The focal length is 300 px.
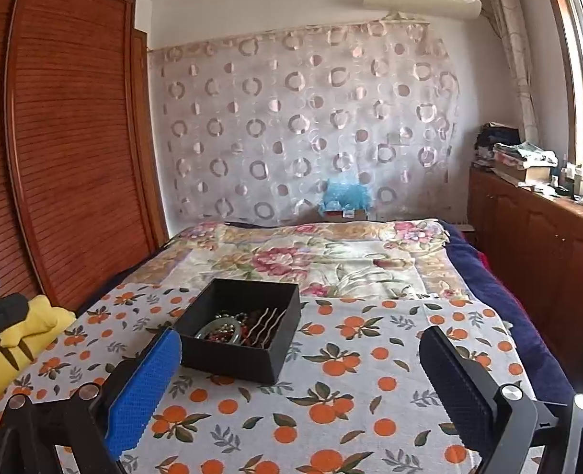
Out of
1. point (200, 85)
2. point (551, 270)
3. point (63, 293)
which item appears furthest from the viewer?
point (200, 85)

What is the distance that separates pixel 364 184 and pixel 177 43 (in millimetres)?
1888

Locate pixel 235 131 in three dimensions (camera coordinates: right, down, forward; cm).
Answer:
(-42.0, -78.7, 208.3)

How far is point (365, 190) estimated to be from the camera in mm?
2075

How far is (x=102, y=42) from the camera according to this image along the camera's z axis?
0.893 m

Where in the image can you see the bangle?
(220,326)

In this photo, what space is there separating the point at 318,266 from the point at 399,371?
0.860 m

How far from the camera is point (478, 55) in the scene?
1580 mm

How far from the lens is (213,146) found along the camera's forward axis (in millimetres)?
2140

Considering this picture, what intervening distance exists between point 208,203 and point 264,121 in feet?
2.569

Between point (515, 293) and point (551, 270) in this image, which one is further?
point (515, 293)

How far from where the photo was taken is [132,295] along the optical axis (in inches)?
19.26

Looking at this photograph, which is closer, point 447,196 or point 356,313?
point 356,313

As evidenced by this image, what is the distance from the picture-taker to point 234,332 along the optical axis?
12.92 inches

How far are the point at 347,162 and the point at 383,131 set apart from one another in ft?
1.169

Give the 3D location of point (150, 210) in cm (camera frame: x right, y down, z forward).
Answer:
(-74.0, -14.2, 142.1)

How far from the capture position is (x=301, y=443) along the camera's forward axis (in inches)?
8.71

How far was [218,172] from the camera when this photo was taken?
2214 millimetres
